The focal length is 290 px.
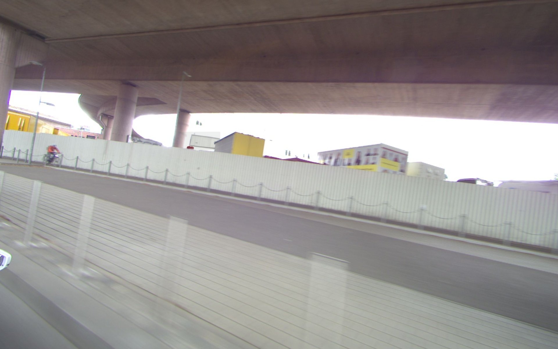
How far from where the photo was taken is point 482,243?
11.1m

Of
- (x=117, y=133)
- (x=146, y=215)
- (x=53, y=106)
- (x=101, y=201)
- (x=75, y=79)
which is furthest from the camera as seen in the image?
(x=75, y=79)

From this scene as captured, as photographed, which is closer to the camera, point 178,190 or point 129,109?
point 178,190

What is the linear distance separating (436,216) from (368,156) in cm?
537

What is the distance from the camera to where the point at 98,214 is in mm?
7228

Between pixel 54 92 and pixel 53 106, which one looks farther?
pixel 54 92

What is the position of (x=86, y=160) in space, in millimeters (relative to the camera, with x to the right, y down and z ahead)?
(-16088, -1748, 23830)

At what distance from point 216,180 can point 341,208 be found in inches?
336

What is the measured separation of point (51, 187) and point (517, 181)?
26.9 metres

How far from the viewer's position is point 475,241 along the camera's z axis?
36.5 ft

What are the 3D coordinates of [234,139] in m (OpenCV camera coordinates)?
(-3.49, -3.15, 21.94)

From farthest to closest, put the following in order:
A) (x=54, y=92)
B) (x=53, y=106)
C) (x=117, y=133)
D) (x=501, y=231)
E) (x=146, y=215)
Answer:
(x=54, y=92) > (x=117, y=133) > (x=53, y=106) > (x=501, y=231) > (x=146, y=215)

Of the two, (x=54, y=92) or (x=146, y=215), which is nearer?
(x=146, y=215)

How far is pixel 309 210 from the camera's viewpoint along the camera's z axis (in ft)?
44.0

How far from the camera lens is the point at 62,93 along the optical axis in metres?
46.0

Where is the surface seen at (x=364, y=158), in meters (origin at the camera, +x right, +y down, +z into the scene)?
(5.55, -1.49, 18.85)

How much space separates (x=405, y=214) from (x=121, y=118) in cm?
3088

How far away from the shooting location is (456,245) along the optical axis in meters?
10.1

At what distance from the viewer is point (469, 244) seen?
10.6m

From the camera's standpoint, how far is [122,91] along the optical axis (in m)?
32.2

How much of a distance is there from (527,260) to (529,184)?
1402cm

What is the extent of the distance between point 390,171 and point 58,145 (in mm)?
27420

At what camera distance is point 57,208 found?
24.7 ft
